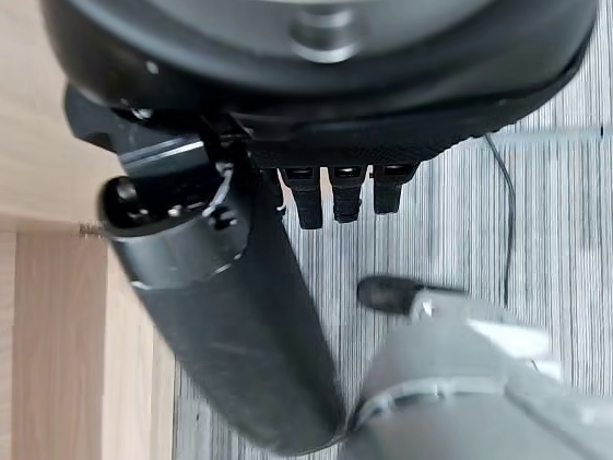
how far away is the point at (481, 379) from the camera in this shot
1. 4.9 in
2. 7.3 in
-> 1.
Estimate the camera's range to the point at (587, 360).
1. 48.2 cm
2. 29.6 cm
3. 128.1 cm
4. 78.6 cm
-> 1.
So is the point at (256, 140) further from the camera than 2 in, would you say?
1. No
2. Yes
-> 2.
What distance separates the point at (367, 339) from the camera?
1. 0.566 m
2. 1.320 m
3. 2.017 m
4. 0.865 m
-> 1.
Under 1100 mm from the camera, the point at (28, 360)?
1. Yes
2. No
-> 1.
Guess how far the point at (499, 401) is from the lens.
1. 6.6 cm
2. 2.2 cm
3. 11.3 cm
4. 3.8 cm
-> 3.
